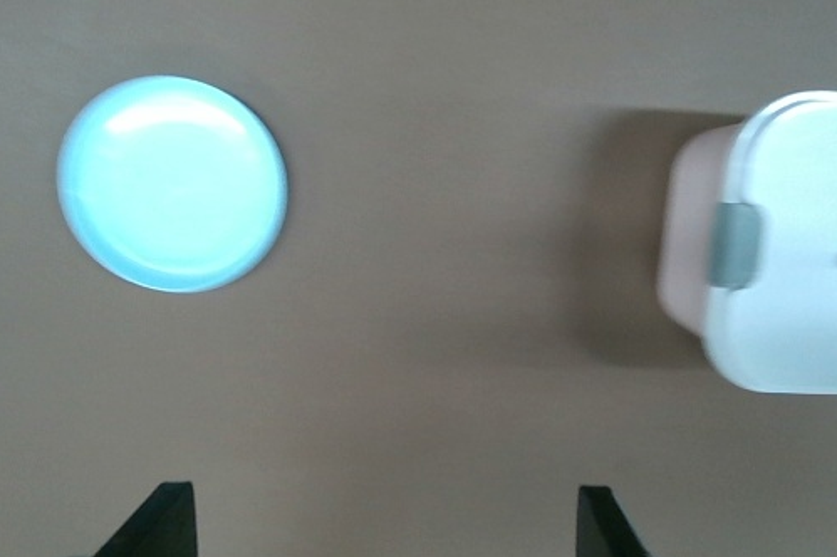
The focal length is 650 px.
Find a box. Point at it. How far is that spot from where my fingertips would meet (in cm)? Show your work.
Where the fingertips would meet: at (385, 521), depth ≈ 16.4 cm
Box: at (824, 244), depth ≈ 50.2 cm
Ahead = object depth - fingertip depth = 50.2 - 16.4 = 33.8 cm
Right of the fingertips ≈ 32.0 cm
Down from the fingertips ≈ -8.7 cm
Straight-line distance = √(ahead² + right² + down²) = √(33.8² + 32.0² + (-8.7)²) = 47.4 cm
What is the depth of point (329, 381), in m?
0.630
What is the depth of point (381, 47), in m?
0.579
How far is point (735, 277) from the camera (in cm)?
49.3
